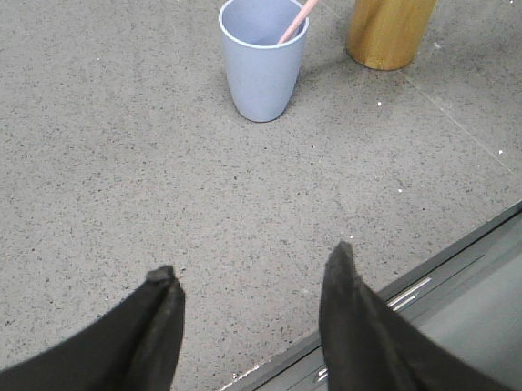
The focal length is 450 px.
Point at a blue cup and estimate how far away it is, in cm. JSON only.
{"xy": [262, 67], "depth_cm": 38.5}
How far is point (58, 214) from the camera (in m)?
0.400
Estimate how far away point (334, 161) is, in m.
0.437
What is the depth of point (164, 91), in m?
0.485
